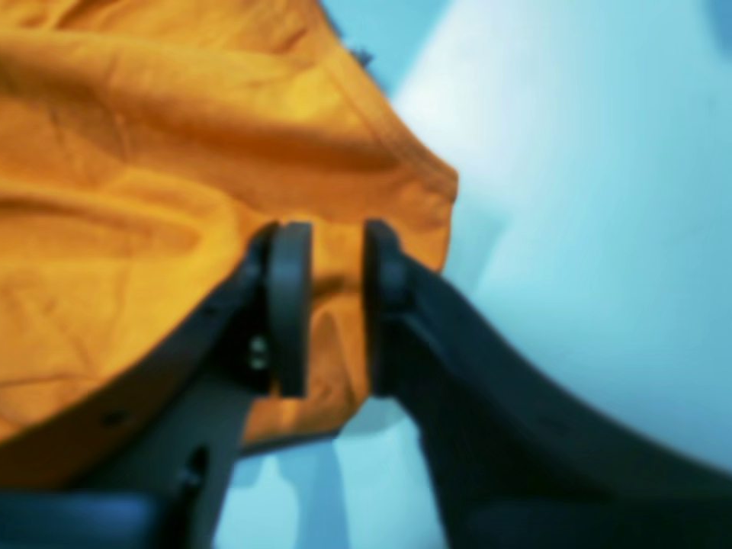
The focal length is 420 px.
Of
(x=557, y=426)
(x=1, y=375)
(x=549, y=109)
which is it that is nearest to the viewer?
(x=557, y=426)

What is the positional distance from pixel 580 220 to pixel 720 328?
0.252 ft

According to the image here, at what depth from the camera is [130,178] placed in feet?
0.48

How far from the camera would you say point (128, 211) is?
0.14 metres

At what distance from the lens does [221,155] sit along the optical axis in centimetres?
14.9

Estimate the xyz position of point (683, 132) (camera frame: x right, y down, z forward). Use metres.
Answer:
(0.136, -0.061, 0.190)

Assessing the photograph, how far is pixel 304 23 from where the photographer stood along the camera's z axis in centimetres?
16.5

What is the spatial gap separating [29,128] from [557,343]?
0.22 m

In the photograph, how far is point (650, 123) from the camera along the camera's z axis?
7.42 inches

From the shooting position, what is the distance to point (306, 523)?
0.16 m

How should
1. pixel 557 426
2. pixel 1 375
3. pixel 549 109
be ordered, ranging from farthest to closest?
pixel 549 109, pixel 1 375, pixel 557 426

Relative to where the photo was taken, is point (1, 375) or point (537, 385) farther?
point (1, 375)

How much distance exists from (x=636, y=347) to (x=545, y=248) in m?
0.06

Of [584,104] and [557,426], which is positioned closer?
[557,426]

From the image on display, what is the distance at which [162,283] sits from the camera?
0.476ft

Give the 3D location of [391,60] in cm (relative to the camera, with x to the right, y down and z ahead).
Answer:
(1.0, -8.8, 17.3)

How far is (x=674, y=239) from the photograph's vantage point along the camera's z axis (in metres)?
0.19

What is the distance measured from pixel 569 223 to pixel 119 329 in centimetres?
18.1

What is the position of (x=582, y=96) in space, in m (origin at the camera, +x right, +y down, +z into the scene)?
(0.091, -0.076, 0.184)

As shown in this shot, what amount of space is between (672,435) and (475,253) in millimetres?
113

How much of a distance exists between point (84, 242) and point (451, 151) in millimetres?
146

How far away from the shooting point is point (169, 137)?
0.15 metres
